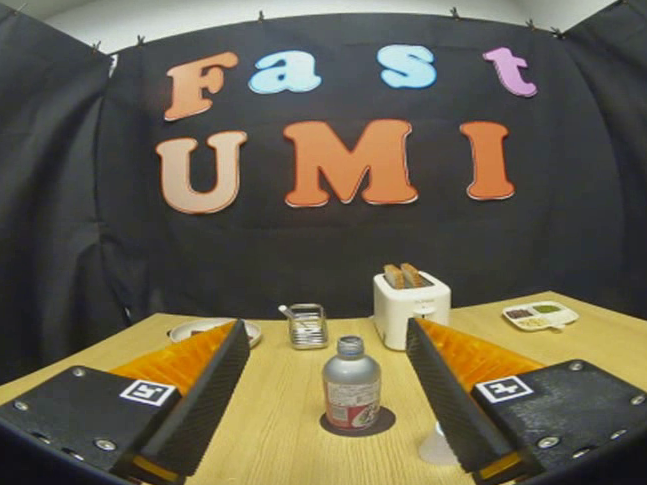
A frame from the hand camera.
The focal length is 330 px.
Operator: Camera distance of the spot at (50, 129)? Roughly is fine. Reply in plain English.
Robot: Measured from the camera, the spot at (50, 129) is 77 cm away.
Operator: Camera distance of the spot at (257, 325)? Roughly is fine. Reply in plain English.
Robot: Measured from the camera, the spot at (257, 325) is 89 cm away.
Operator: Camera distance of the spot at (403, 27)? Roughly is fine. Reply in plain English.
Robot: Measured from the camera, the spot at (403, 27) is 88 cm away.
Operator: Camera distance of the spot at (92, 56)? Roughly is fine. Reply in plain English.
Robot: Measured from the camera, the spot at (92, 56) is 87 cm away.
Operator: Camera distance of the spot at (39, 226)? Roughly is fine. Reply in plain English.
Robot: Measured from the camera, the spot at (39, 226) is 77 cm away.
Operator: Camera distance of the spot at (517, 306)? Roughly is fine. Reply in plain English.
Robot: Measured from the camera, the spot at (517, 306) is 78 cm away.
